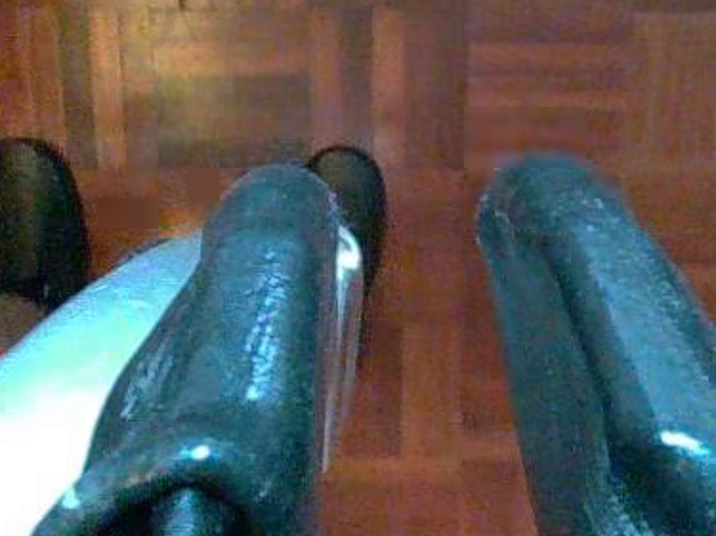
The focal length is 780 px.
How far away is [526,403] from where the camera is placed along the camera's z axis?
0.080 meters

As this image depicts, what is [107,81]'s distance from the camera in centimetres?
66.0

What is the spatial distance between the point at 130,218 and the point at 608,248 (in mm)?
657

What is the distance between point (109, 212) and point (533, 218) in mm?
655

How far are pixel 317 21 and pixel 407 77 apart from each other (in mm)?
87

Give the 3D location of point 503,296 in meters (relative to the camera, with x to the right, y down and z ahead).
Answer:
(0.017, 0.003, 0.088)

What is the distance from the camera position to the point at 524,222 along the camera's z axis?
0.079 meters

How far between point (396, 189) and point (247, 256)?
59.0 centimetres

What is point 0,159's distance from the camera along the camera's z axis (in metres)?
0.655

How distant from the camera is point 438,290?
0.667m

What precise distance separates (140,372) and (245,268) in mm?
13

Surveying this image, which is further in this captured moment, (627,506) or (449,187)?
(449,187)

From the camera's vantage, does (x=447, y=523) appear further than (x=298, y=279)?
Yes

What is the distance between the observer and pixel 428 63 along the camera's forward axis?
63.0 centimetres

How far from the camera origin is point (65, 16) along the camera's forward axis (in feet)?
2.149

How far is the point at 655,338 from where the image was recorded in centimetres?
6.0

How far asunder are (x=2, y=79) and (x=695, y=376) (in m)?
0.721

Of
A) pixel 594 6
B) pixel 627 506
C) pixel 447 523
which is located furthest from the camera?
pixel 447 523

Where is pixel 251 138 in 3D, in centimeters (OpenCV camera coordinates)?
(-9.2, -11.1, 65.9)

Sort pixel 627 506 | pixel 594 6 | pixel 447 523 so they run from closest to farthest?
pixel 627 506 < pixel 594 6 < pixel 447 523

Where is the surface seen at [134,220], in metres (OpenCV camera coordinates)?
(-0.198, -0.042, 0.684)

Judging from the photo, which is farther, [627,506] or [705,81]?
[705,81]

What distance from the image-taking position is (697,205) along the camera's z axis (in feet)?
2.102
